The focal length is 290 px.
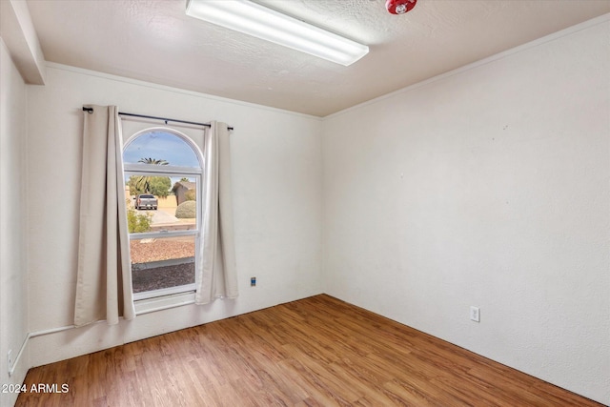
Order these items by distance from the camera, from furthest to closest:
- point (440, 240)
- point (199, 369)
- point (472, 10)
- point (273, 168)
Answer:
1. point (273, 168)
2. point (440, 240)
3. point (199, 369)
4. point (472, 10)

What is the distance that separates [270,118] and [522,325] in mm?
3337

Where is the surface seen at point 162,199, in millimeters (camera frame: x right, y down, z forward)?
(-1527, -41, 3137)

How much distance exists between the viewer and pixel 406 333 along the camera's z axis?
299 cm

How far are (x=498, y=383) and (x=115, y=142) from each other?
3.70m

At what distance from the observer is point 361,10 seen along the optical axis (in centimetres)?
182

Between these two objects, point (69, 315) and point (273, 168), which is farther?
point (273, 168)

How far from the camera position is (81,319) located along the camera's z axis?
8.28 ft

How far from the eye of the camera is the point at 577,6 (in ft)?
5.91

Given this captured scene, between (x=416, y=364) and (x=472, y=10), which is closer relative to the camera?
(x=472, y=10)

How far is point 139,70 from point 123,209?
1.27m

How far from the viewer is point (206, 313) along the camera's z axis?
3291mm

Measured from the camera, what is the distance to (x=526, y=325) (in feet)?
7.46

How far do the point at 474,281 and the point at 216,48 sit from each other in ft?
9.54

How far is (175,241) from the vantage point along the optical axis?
3240 millimetres

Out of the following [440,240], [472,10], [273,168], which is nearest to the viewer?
[472,10]

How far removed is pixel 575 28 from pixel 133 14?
296cm

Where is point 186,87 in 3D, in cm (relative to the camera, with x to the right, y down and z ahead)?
(-124, -122, 307)

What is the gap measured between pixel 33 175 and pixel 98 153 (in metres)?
0.50

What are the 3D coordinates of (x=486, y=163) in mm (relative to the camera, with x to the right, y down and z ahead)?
(1557, -343, 2510)

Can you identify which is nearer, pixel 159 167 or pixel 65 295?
pixel 65 295

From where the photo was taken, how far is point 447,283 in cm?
279

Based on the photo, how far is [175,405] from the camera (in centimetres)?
198
